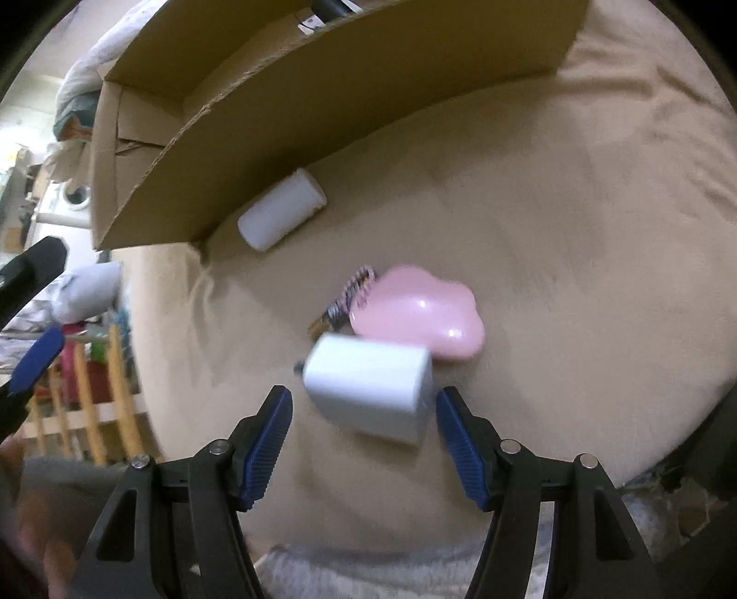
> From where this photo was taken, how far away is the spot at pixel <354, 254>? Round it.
The camera is 13 cm from the spot at pixel <354, 254>.
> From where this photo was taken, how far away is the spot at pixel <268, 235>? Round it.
The camera is 14 cm from the spot at pixel <268, 235>.
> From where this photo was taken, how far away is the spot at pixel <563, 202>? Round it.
The camera is 9 cm from the spot at pixel <563, 202>.
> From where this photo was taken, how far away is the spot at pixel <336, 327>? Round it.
The camera is 13 cm from the spot at pixel <336, 327>.
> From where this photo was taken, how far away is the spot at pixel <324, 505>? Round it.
The camera is 14 cm from the spot at pixel <324, 505>.
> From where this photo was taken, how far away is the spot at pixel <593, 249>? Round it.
The camera is 9 cm from the spot at pixel <593, 249>.
